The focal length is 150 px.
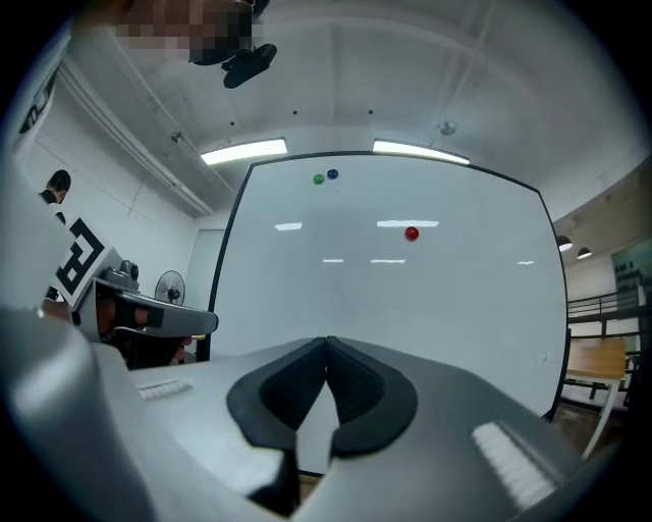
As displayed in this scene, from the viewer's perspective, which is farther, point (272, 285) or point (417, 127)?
point (417, 127)

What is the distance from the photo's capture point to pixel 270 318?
1.001ft

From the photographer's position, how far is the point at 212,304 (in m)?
0.332

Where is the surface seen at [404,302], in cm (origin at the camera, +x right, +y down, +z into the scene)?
(15.5, 8.5, 28.2)

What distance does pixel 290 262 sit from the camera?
0.335 meters

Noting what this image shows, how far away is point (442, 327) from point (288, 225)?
1.346 ft

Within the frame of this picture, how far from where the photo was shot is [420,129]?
1627 millimetres

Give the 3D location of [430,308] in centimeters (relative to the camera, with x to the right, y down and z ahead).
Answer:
(21.0, 9.9, 27.1)

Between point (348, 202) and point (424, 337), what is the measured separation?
342 mm

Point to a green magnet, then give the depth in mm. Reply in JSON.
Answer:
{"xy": [318, 179], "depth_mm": 384}

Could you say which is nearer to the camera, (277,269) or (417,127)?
(277,269)

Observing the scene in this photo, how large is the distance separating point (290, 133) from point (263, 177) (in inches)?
88.17

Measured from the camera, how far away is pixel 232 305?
323mm

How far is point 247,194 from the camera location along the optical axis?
417mm

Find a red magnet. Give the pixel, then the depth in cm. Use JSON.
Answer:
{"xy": [412, 233], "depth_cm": 31.5}

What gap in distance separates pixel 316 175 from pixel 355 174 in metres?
0.105

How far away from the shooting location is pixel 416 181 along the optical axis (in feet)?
1.174

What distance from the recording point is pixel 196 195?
88.11 inches

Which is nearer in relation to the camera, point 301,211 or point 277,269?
point 277,269
